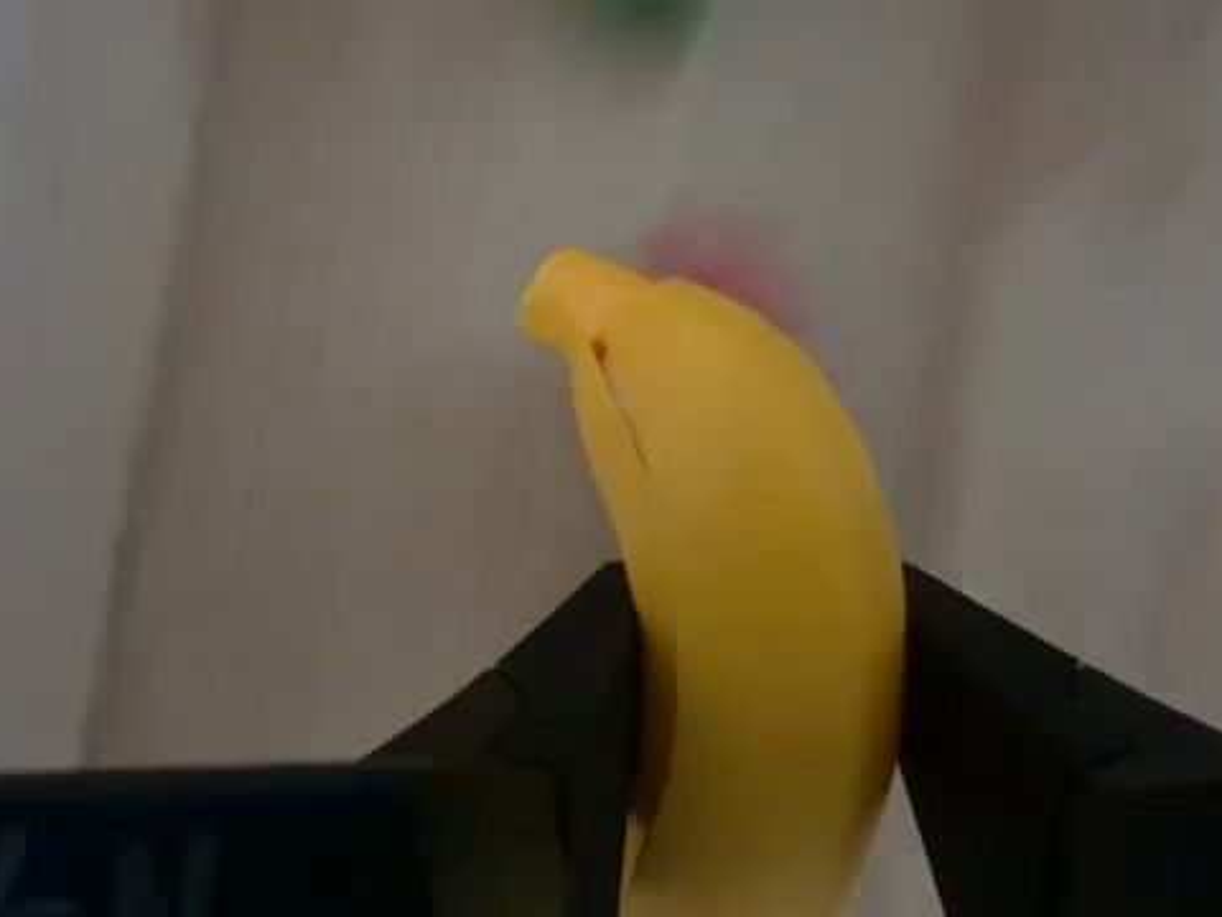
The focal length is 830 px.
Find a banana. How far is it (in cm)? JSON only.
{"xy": [724, 449], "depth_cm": 8.4}
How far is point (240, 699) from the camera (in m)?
0.14
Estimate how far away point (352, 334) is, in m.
0.14
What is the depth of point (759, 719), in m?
0.08
